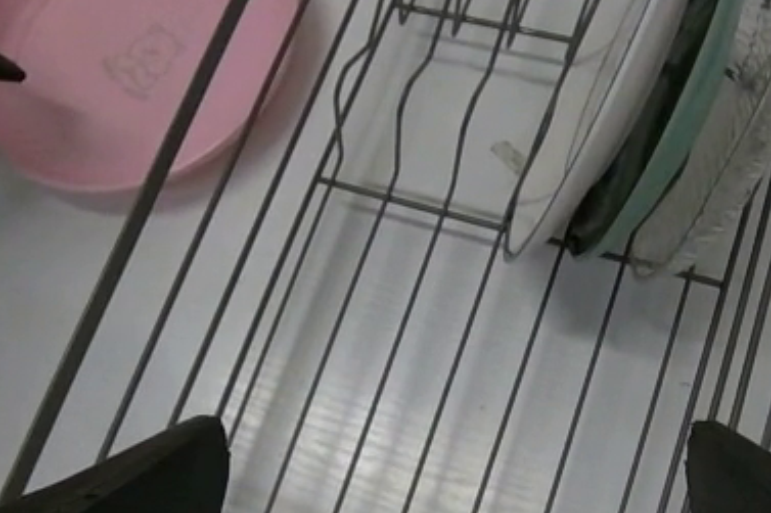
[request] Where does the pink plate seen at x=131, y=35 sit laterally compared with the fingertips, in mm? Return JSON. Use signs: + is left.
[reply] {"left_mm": 205}
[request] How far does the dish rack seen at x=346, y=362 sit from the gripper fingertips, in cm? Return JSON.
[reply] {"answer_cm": 25.8}
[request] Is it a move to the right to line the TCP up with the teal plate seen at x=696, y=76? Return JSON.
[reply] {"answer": true}
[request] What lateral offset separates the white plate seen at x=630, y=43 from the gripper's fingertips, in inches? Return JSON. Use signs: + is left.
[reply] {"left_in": -2.0}
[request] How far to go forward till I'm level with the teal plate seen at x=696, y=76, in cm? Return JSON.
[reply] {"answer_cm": 15.5}
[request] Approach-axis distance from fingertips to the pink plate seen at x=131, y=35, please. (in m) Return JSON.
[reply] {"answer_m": 0.356}
